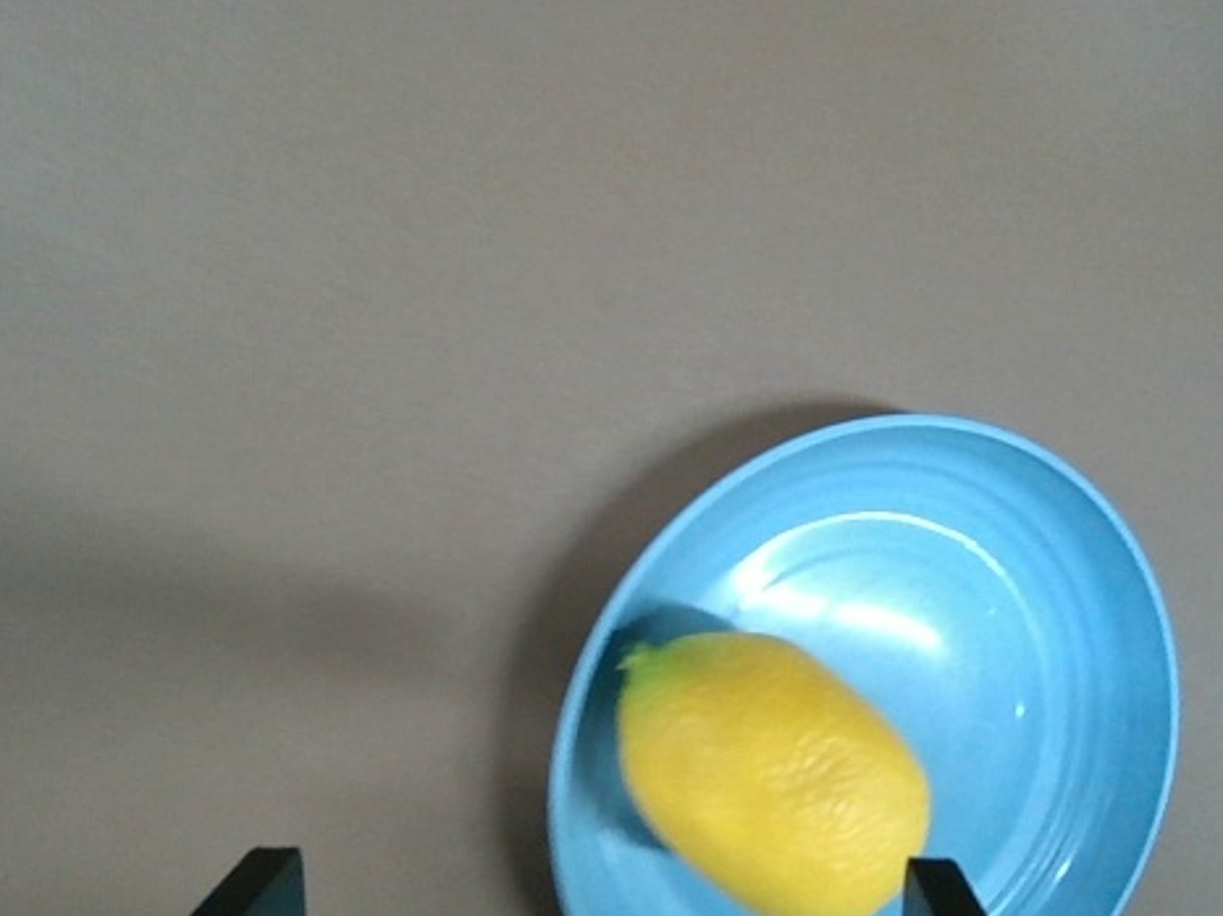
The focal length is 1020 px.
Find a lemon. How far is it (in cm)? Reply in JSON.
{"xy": [762, 770], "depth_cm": 23.0}
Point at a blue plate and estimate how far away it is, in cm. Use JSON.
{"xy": [932, 555], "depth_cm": 30.1}
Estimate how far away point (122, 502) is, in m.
0.236
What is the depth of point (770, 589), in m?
0.288
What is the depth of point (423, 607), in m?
0.262
